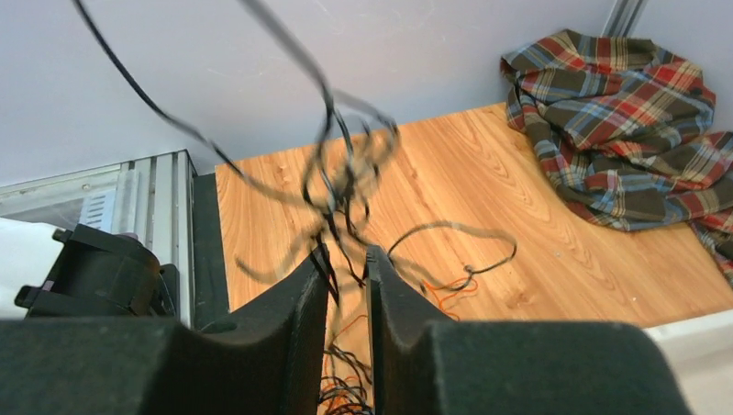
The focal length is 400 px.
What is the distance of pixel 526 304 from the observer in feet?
1.316

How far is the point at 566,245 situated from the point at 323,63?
39.2 cm

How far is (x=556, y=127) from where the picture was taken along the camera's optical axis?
0.543 meters

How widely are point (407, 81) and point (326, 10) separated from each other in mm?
171

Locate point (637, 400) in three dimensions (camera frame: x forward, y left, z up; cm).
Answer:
(3.0, -2.1, -1.5)

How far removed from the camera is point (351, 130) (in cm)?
63.7

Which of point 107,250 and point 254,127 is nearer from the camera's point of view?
point 107,250

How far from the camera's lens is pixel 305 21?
502 millimetres

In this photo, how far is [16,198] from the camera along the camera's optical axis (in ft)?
1.684

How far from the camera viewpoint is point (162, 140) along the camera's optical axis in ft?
1.830

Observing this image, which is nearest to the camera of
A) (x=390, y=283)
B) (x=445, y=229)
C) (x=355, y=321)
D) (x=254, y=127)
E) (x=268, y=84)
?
(x=390, y=283)

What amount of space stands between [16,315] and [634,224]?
567mm

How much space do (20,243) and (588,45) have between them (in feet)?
2.492

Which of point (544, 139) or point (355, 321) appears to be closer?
point (355, 321)

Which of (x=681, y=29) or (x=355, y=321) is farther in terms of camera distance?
(x=681, y=29)

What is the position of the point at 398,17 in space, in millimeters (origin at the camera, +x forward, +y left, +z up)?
(538, -44, 261)

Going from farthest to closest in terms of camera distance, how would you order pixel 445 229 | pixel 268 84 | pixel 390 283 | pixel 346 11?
pixel 268 84, pixel 346 11, pixel 445 229, pixel 390 283

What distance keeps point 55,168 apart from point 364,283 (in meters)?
0.462

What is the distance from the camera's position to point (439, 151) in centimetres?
56.8

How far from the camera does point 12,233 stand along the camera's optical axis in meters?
0.249

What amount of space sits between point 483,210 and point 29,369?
0.488 m

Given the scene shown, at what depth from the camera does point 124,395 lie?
0.030 metres

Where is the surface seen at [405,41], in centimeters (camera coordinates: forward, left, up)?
(56.6, -5.6, 23.9)
